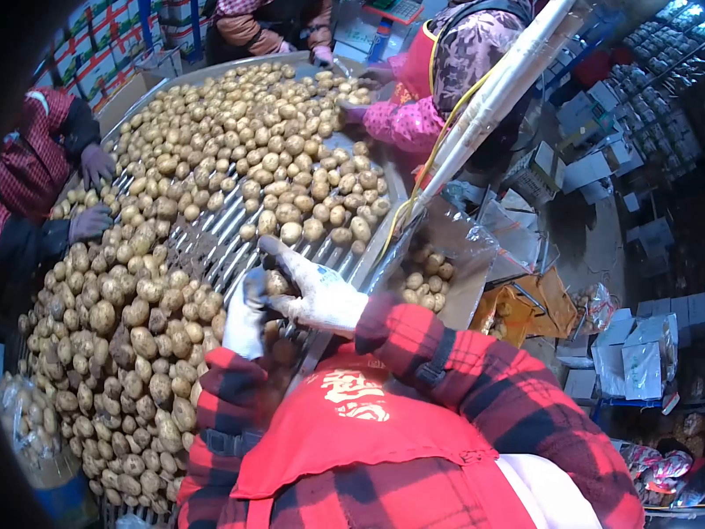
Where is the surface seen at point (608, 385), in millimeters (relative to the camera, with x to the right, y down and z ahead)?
(1989, 940, 1237)

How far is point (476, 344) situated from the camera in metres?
0.289

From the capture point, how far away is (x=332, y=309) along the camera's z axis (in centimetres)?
31.6

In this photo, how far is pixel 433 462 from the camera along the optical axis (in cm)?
14.1

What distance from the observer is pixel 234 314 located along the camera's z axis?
336mm

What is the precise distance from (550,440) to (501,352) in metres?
0.161

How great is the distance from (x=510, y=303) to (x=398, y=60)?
980mm

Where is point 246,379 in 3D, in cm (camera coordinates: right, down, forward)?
(-13.8, 14.1, 30.3)

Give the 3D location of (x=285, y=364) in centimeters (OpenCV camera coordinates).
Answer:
(-14.0, 19.8, 51.0)

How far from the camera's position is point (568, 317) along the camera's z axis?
119.8cm

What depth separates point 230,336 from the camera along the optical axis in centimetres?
32.8

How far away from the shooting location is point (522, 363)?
25.7 cm

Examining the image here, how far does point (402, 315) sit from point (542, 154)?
7.228 ft

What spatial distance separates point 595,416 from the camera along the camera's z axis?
4.266ft

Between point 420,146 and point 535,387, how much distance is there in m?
0.503

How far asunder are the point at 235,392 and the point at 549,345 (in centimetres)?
226.8

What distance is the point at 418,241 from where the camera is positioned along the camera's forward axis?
85.9 centimetres
